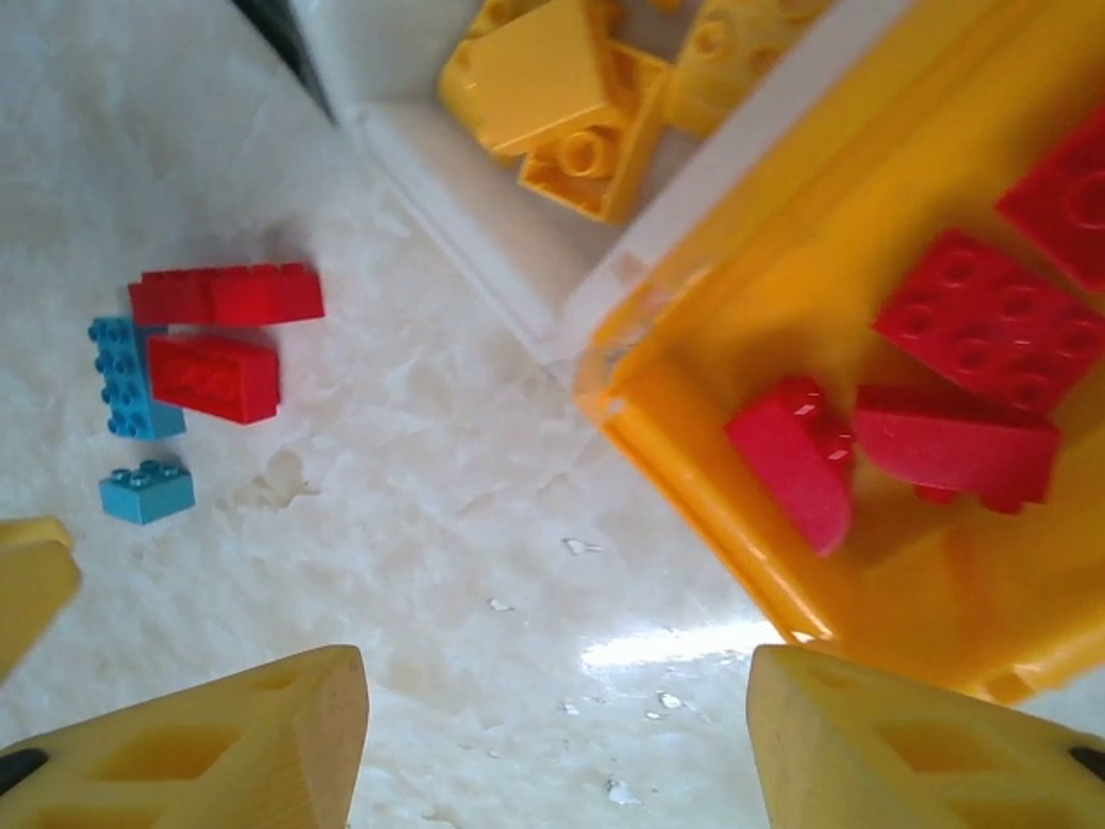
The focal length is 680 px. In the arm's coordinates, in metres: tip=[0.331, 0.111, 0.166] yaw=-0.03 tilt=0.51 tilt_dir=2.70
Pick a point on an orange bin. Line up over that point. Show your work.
Orange bin: pixel (691, 467)
Spot straight below the gripper: (744, 450)
Offset right in the image ≈ -0.013 m
Offset up in the image ≈ -0.004 m
Image right, in the arm's axes = (cos(yaw), sin(yaw)) = (cos(-0.03), sin(-0.03)) = (1.000, -0.030)
Image up, in the arm's axes = (-sin(yaw), cos(yaw)) = (0.030, 1.000)
Move = offset right × image right + offset up × image up = -0.013 × (1.000, -0.030) + (-0.004) × (0.030, 1.000) = (-0.013, -0.004) m
New position = tip + move = (0.331, 0.111) + (-0.013, -0.004) = (0.318, 0.107) m
Distance to move = √((-0.013)² + (-0.004)²) = 0.014 m
Lined up to begin with (within 0.02 m)? 0.014 < 0.02, so yes
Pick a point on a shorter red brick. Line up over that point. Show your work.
Shorter red brick: pixel (213, 375)
Spot straight below the gripper: (744, 450)
Offset right in the image ≈ -0.241 m
Offset up in the image ≈ 0.001 m
Image right, in the arm's axes = (cos(yaw), sin(yaw)) = (cos(-0.03), sin(-0.03)) = (1.000, -0.030)
Image up, in the arm's axes = (-sin(yaw), cos(yaw)) = (0.030, 1.000)
Move = offset right × image right + offset up × image up = -0.241 × (1.000, -0.030) + 0.001 × (0.030, 1.000) = (-0.241, 0.008) m
New position = tip + move = (0.331, 0.111) + (-0.241, 0.008) = (0.090, 0.119) m
Distance to move = √((-0.241)² + 0.008²) = 0.241 m
Lined up to begin with (within 0.02 m)? 0.241 ≥ 0.02, so no
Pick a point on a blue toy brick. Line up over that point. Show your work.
Blue toy brick: pixel (125, 372)
Spot straight below the gripper: (744, 450)
Offset right in the image ≈ -0.304 m
Offset up in the image ≈ -0.002 m
Image right, in the arm's axes = (cos(yaw), sin(yaw)) = (cos(-0.03), sin(-0.03)) = (1.000, -0.030)
Image up, in the arm's axes = (-sin(yaw), cos(yaw)) = (0.030, 1.000)
Move = offset right × image right + offset up × image up = -0.304 × (1.000, -0.030) + (-0.002) × (0.030, 1.000) = (-0.304, 0.007) m
New position = tip + move = (0.331, 0.111) + (-0.304, 0.007) = (0.027, 0.118) m
Distance to move = √((-0.304)² + 0.007²) = 0.304 m
Lined up to begin with (within 0.02 m)? 0.304 ≥ 0.02, so no
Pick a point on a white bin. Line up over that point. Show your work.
White bin: pixel (501, 208)
Spot straight below the gripper: (744, 450)
Offset right in the image ≈ -0.083 m
Offset up in the image ≈ 0.071 m
Image right, in the arm's axes = (cos(yaw), sin(yaw)) = (cos(-0.03), sin(-0.03)) = (1.000, -0.030)
Image up, in the arm's axes = (-sin(yaw), cos(yaw)) = (0.030, 1.000)
Move = offset right × image right + offset up × image up = -0.083 × (1.000, -0.030) + 0.071 × (0.030, 1.000) = (-0.081, 0.073) m
New position = tip + move = (0.331, 0.111) + (-0.081, 0.073) = (0.250, 0.184) m
Distance to move = √((-0.081)² + 0.073²) = 0.109 m
Lined up to begin with (within 0.02 m)? 0.109 ≥ 0.02, so no
